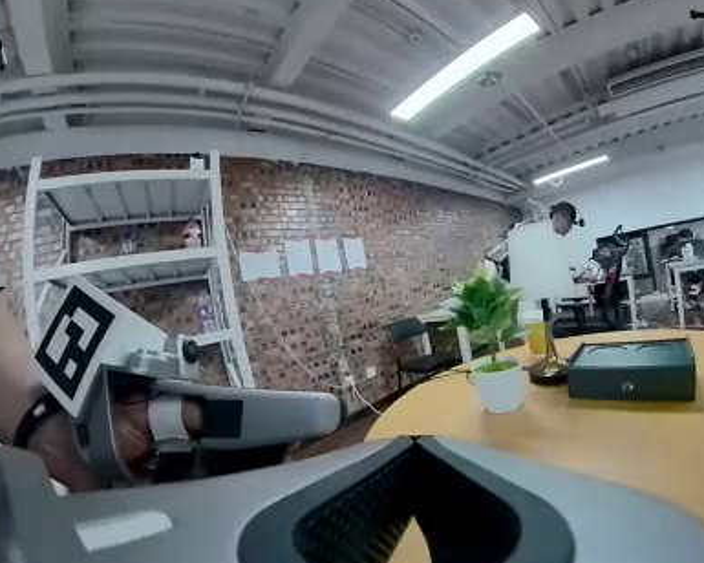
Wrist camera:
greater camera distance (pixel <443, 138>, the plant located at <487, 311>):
pixel <443, 138>
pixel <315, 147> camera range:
2.65m
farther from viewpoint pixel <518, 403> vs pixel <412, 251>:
pixel <412, 251>
